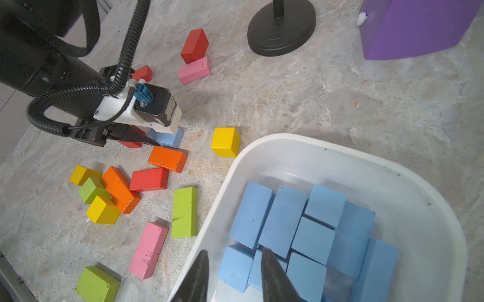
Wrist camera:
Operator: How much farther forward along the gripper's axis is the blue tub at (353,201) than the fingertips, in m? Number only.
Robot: Not in view.
